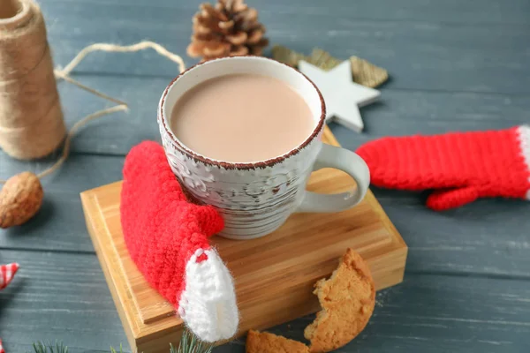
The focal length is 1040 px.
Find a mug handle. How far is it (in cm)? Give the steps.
Location: (345, 166)
Opposite edges: (319, 211), (355, 153)
Apparent size = √((355 - 319)² + (211 - 153)²) = 68 px
True size ≈ 3.9 cm
Depth = focal length · true size / apparent size = 1040 · 3.9 / 68 = 59.6 cm
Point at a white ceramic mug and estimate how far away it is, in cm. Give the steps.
Location: (259, 180)
Opposite edges: (160, 101), (347, 208)
Apparent size = √((347 - 160)² + (208 - 101)²) = 215 px
True size ≈ 12.1 cm
Depth = focal length · true size / apparent size = 1040 · 12.1 / 215 = 58.5 cm
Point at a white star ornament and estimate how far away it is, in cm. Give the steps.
Location: (341, 93)
Opposite edges: (302, 60), (363, 127)
Apparent size = √((363 - 302)² + (127 - 60)²) = 91 px
True size ≈ 6.6 cm
Depth = focal length · true size / apparent size = 1040 · 6.6 / 91 = 75.4 cm
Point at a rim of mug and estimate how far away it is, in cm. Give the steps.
Location: (242, 164)
Opposite edges: (161, 122), (323, 125)
Apparent size = √((323 - 161)² + (125 - 122)²) = 162 px
True size ≈ 8.6 cm
Depth = focal length · true size / apparent size = 1040 · 8.6 / 162 = 55.2 cm
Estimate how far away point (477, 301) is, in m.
0.649
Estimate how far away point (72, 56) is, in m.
0.795
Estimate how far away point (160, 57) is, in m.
0.802
